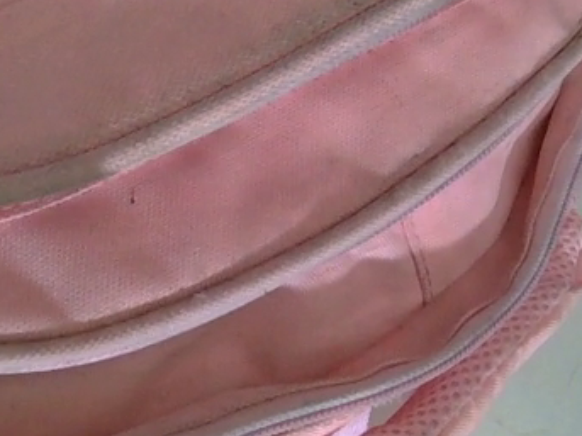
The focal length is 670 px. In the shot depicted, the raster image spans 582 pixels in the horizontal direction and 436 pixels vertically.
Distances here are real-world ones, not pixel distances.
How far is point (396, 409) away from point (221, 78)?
0.100 metres

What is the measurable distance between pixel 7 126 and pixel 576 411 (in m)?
0.263

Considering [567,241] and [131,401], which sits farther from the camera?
[567,241]

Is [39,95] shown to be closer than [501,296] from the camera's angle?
Yes

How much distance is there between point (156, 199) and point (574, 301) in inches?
5.34

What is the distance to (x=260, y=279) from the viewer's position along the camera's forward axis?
0.131 metres

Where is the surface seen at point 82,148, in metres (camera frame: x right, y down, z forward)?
(-0.033, -0.011, 0.109)

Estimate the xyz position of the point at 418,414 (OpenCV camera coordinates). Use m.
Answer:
(0.033, 0.050, 0.168)

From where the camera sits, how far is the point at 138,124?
0.362 feet

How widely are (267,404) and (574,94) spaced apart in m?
0.120

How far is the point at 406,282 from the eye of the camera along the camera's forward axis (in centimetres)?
16.9

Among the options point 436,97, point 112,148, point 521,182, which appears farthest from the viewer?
point 521,182

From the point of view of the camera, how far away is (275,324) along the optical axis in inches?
6.19

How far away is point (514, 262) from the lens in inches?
6.92

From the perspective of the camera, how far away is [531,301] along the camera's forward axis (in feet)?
0.618

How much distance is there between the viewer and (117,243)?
12.6 centimetres

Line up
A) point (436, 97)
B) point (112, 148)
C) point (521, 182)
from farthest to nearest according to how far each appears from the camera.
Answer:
point (521, 182) > point (436, 97) > point (112, 148)

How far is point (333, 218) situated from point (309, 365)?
0.044 metres

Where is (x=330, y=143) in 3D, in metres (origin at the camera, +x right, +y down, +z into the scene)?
(0.008, -0.015, 0.137)

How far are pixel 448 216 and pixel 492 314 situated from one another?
0.027 meters

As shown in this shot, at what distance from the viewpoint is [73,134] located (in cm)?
10.9

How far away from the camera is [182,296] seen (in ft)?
0.419
